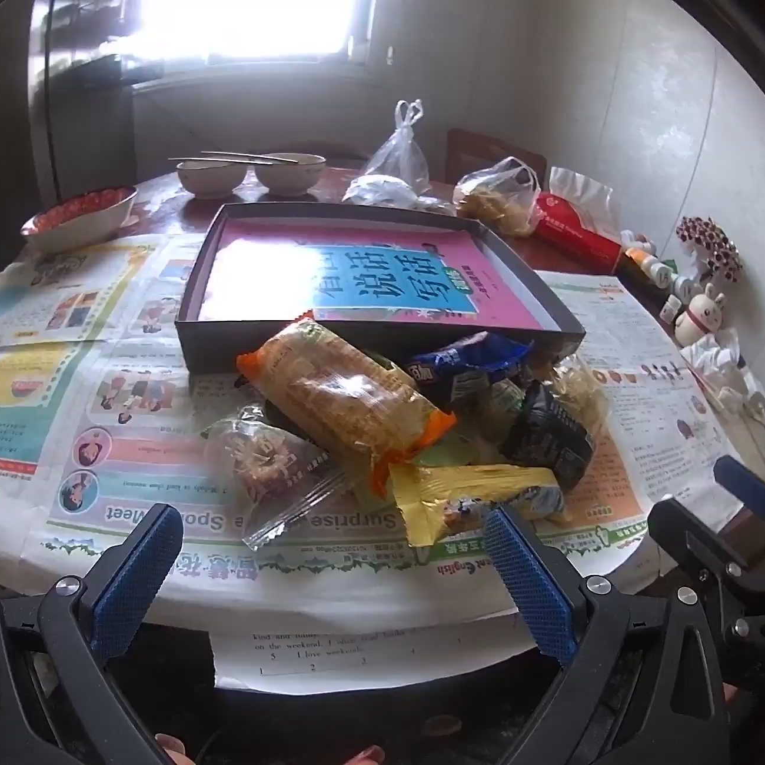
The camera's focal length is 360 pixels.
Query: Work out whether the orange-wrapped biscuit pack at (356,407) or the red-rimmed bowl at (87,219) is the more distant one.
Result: the red-rimmed bowl
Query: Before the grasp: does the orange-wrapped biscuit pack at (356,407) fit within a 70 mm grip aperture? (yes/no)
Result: yes
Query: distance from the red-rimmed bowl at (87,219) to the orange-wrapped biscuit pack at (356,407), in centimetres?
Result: ~39.7 cm
